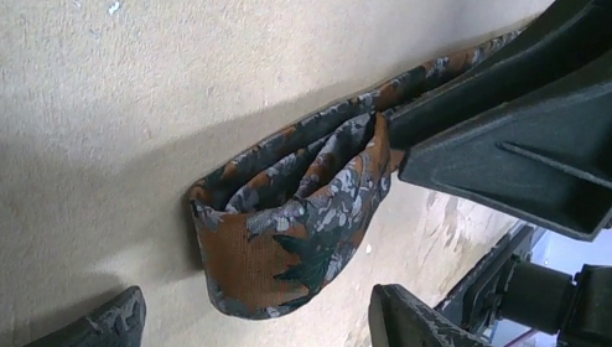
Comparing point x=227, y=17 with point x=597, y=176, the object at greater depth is point x=597, y=176.
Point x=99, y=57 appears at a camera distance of 125 millimetres.
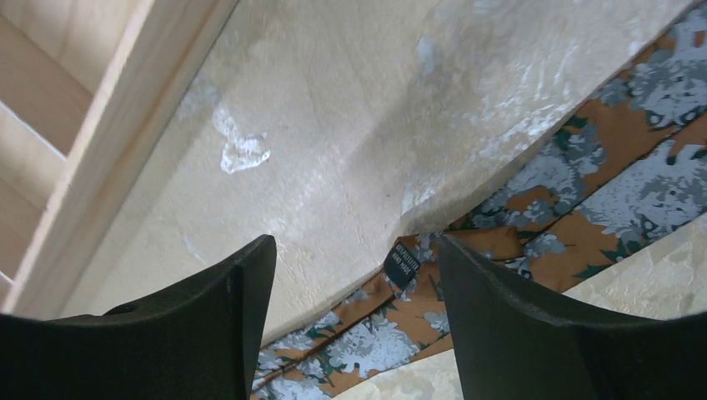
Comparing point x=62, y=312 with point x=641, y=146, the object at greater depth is point x=62, y=312.
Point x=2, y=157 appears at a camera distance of 245 millimetres.
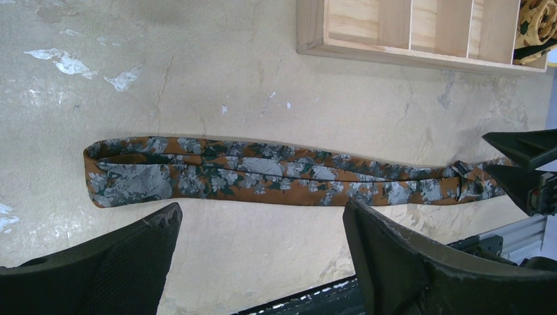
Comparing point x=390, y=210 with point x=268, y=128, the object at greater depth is point x=390, y=210.
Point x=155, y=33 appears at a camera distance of 236 millimetres.
